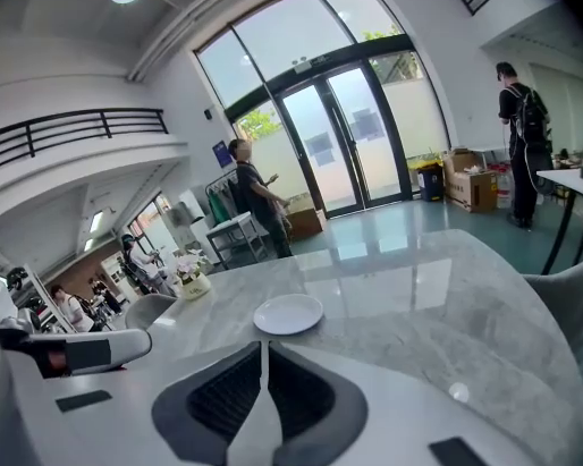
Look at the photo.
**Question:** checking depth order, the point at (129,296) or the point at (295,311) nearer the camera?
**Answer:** The point at (295,311)

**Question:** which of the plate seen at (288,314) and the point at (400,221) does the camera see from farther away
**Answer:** The point at (400,221)

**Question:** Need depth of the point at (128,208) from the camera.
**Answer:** 3.78 m

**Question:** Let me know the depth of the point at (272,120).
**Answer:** 2.87 m

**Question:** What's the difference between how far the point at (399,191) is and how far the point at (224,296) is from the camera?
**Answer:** 2.27 m

